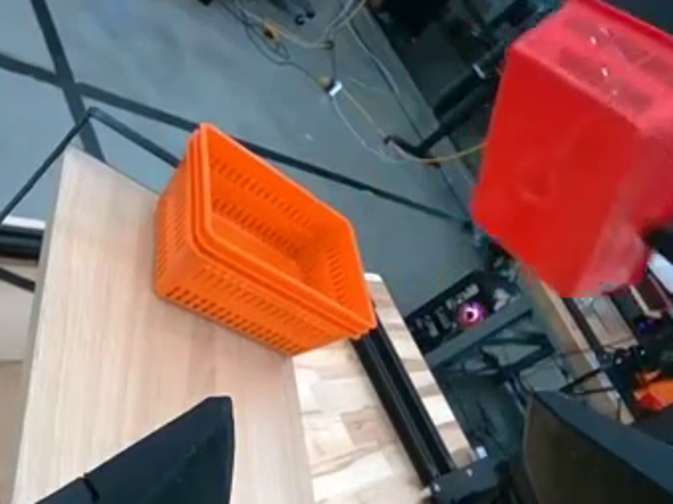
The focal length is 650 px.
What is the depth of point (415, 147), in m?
4.76
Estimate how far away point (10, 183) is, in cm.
183.0
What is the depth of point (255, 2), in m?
4.15
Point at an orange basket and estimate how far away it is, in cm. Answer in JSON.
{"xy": [259, 262], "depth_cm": 39.4}
